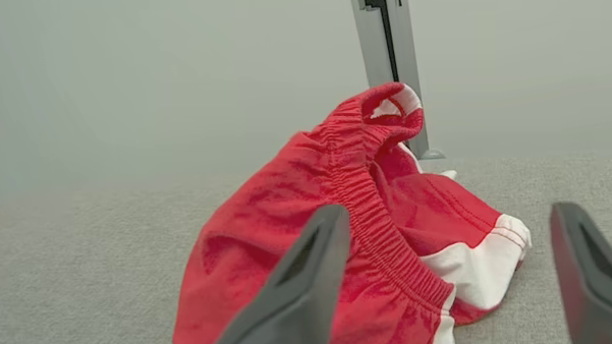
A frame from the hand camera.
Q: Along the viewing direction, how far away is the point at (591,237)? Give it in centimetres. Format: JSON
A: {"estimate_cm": 8.5}
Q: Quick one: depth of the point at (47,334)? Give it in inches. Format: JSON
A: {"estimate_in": 14.5}
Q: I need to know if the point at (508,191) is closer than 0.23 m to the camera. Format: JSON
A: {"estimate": false}
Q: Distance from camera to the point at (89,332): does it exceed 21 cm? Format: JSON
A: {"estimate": true}
